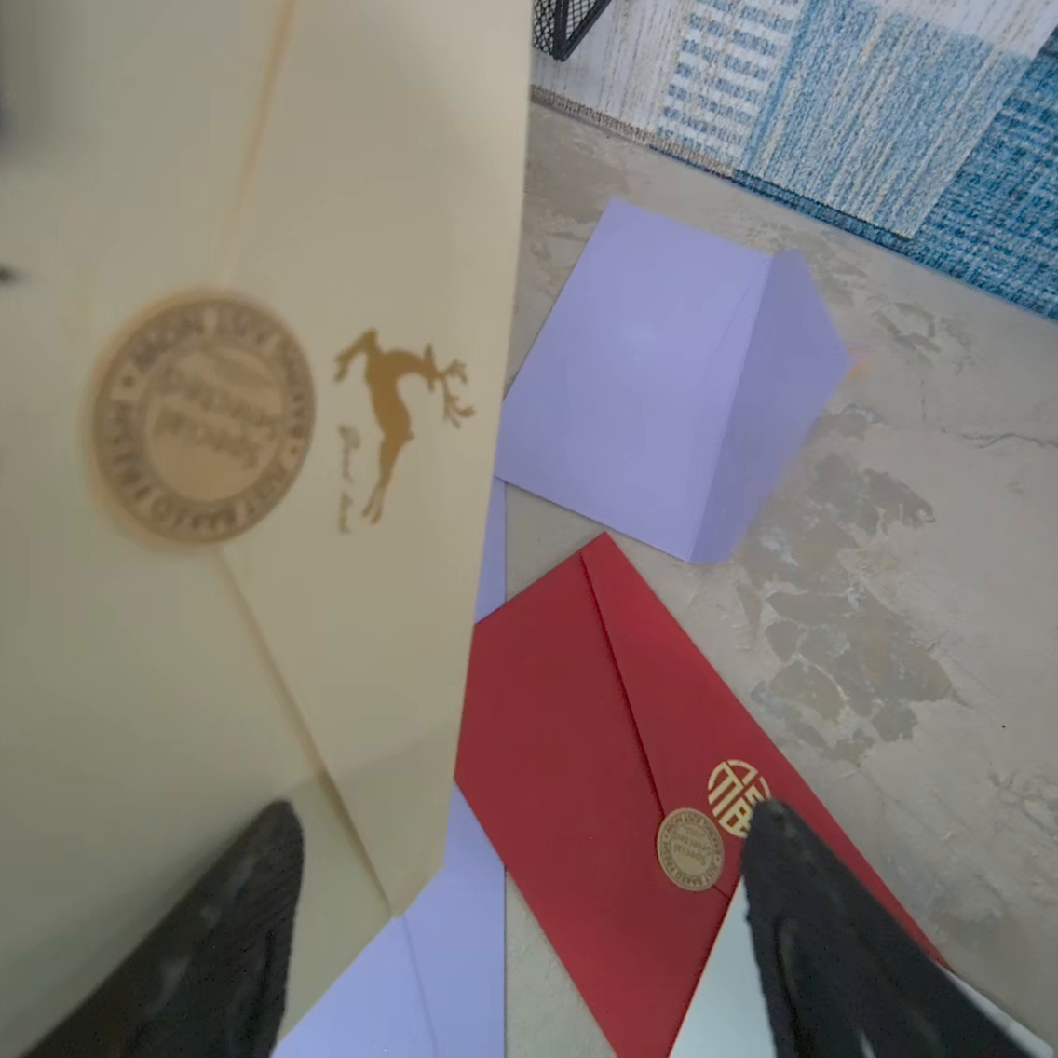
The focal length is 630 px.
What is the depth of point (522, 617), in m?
0.27
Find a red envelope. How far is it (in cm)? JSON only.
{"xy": [608, 734], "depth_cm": 25.0}
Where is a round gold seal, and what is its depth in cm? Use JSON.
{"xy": [689, 846], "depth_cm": 23.3}
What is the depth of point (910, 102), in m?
0.39
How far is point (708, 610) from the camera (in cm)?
28.2
